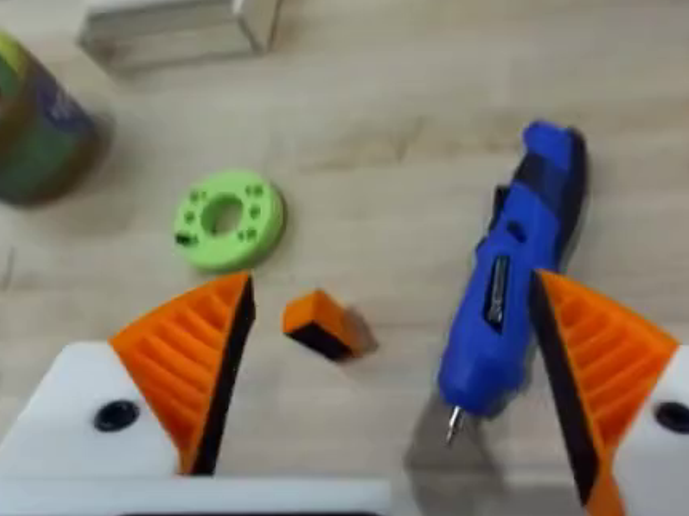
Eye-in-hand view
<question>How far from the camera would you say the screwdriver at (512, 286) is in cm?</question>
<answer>34.3</answer>
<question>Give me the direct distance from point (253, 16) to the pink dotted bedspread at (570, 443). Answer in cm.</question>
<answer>no pink dotted bedspread in view</answer>
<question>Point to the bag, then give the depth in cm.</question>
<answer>not in frame</answer>
